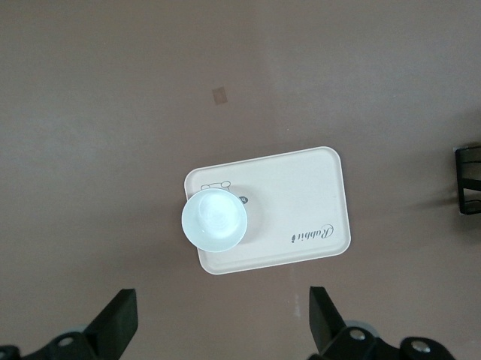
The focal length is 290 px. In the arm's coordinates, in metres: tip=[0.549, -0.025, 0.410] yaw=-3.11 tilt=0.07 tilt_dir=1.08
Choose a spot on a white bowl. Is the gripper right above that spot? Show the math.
White bowl: at (214, 215)
Spot straight below the gripper: (244, 184)
Offset right in the picture ~ -0.060 m
Offset up in the picture ~ -0.058 m
Picture right, in the arm's axes = (cos(yaw), sin(yaw)) = (cos(-3.11), sin(-3.11)) = (-1.000, -0.032)
Picture up, in the arm's axes = (-sin(yaw), cos(yaw)) = (0.032, -1.000)
Move = offset right * picture right + offset up * picture up = -0.060 * (-1.000, -0.032) + (-0.058) * (0.032, -1.000) = (0.058, 0.060) m
Target = tip + move = (0.549, -0.025) + (0.058, 0.060) = (0.607, 0.035) m
Length of the move = sqrt(0.058**2 + 0.060**2) = 0.083 m
Lined up (within 0.02 m)? 0.083 >= 0.02, so no
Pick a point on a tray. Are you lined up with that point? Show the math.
Tray: at (291, 194)
Spot straight below the gripper: (244, 184)
Offset right in the picture ~ 0.090 m
Offset up in the picture ~ -0.022 m
Picture right, in the arm's axes = (cos(yaw), sin(yaw)) = (cos(-3.11), sin(-3.11)) = (-1.000, -0.032)
Picture up, in the arm's axes = (-sin(yaw), cos(yaw)) = (0.032, -1.000)
Move = offset right * picture right + offset up * picture up = 0.090 * (-1.000, -0.032) + (-0.022) * (0.032, -1.000) = (-0.091, 0.019) m
Target = tip + move = (0.549, -0.025) + (-0.091, 0.019) = (0.458, -0.006) m
Length of the move = sqrt((-0.091)**2 + 0.019**2) = 0.093 m
Lined up (within 0.02 m)? 0.093 >= 0.02, so no
